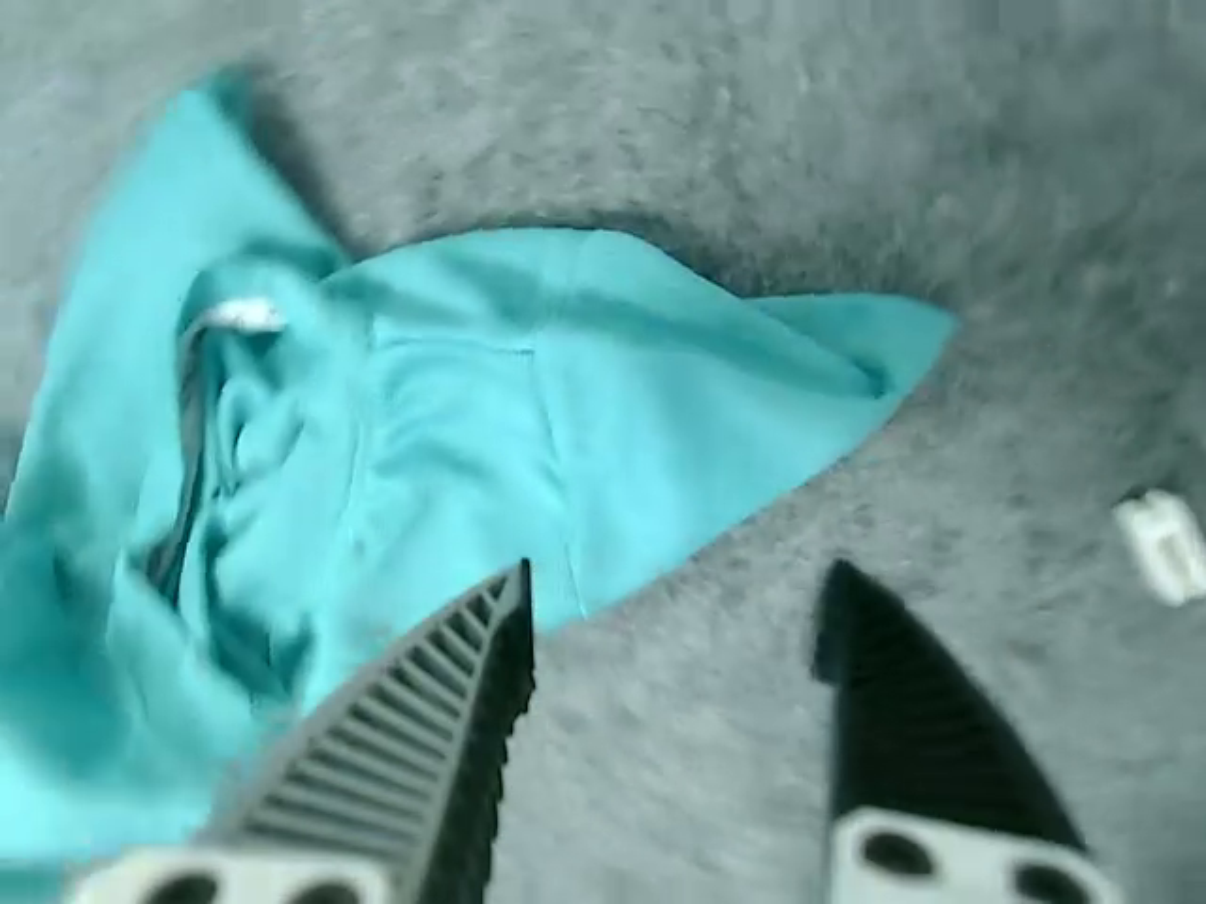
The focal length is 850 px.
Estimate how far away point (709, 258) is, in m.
0.191
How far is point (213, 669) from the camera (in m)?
0.235
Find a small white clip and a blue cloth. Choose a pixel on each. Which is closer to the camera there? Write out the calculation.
Small white clip: at (1157, 522), depth ≈ 17.0 cm
Blue cloth: at (291, 443), depth ≈ 22.4 cm
Depths: 17.0 < 22.4
Closer: small white clip
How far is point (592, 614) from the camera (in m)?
0.205
